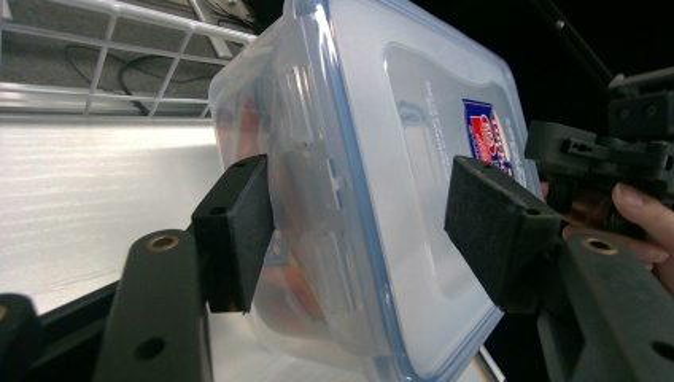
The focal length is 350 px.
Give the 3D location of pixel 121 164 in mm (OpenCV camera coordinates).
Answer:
(-205, -25, 327)

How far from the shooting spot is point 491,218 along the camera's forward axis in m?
0.087

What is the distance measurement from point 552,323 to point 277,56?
0.331ft

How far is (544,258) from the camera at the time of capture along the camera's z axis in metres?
0.076

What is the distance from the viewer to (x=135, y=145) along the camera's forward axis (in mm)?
348

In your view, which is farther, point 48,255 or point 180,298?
point 48,255

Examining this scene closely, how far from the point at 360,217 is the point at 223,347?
0.266 metres

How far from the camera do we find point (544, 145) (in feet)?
0.646

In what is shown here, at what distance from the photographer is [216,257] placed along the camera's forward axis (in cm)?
8.0

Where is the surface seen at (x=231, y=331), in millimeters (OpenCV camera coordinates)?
(-96, 131, 317)

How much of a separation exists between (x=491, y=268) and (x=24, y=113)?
0.382 metres

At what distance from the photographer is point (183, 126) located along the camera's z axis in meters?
0.401

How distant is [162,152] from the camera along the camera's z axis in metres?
0.365

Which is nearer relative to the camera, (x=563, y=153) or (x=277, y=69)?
(x=277, y=69)

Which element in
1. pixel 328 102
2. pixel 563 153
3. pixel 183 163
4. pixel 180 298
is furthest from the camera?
pixel 183 163

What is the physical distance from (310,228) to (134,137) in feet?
1.040

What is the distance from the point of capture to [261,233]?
0.099 m
